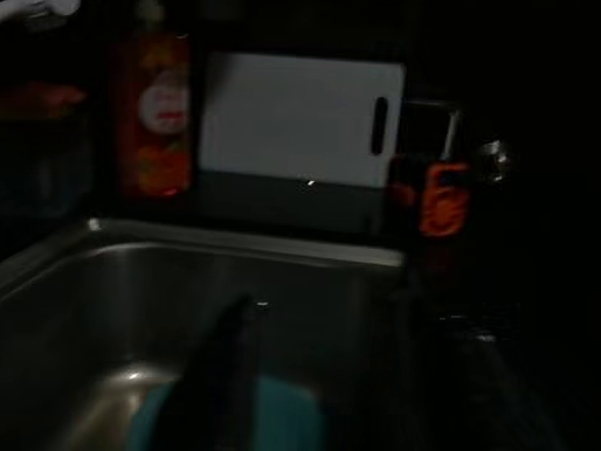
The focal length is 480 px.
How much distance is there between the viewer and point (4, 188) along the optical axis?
48.7 cm

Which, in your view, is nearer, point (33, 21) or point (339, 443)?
point (33, 21)

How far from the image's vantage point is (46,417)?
452mm

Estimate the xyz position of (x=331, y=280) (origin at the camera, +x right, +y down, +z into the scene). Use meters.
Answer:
(0.032, 0.057, 0.489)

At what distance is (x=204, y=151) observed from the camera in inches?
26.87

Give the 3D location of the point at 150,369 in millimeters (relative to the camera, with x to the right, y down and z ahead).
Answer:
(-171, 165, 537)

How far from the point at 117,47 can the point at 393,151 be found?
14.02 inches

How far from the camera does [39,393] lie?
443mm

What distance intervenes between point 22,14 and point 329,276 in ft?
1.093

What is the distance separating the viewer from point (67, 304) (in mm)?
464

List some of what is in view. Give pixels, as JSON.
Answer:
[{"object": "teal plate", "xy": [283, 439]}]

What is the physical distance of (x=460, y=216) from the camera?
526 millimetres

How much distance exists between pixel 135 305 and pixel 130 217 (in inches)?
3.73

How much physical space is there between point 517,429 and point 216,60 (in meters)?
0.660

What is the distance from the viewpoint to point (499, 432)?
65 mm

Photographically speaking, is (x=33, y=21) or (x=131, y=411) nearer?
(x=33, y=21)

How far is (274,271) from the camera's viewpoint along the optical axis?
490mm

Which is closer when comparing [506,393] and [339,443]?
[506,393]
